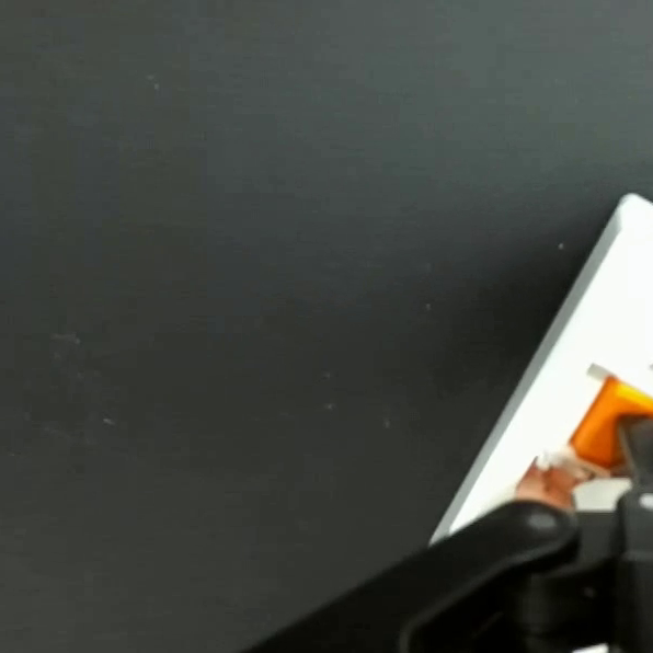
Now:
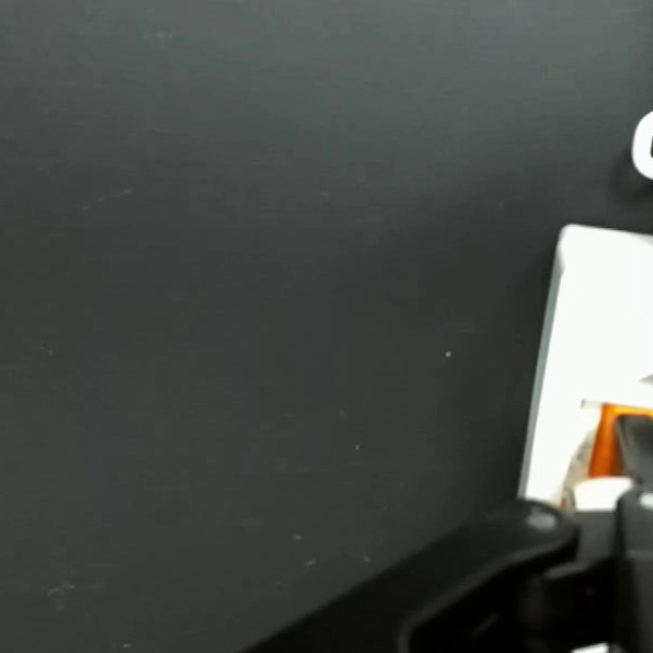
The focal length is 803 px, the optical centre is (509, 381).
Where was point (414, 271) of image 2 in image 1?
[565, 146]
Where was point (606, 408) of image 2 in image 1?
moved
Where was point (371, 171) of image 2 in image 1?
[569, 24]
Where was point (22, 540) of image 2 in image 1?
[46, 273]
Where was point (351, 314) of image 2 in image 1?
[481, 167]
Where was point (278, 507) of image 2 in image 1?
[322, 338]
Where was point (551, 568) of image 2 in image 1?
on the gripper
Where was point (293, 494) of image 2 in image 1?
[342, 330]
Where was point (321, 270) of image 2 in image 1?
[472, 108]
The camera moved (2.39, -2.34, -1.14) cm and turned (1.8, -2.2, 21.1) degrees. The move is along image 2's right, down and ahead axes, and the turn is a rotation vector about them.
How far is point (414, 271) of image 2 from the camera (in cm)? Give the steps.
Same point in image 1: (565, 146)
Lens distortion: small
Without the rotation = (565, 146) rotated by (-1.8, 2.2, -21.1) degrees = (511, 162)
Parallax in y = 162 − 271 = -109 px
Pixels from centre = 162 − 381 = -219 px
Depth = (focal length × move down − pixels from centre × move ahead) / parallax = (803 × (-2.34) − (-219) × (-1.14)) / (-109) = (-1879.02 − 249.66) / (-109) = -2128.68 / (-109) = 19.5 cm
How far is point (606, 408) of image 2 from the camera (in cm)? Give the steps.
Same point in image 1: it moved, so can't triangulate
Depth by eye ≈ 17.0 cm
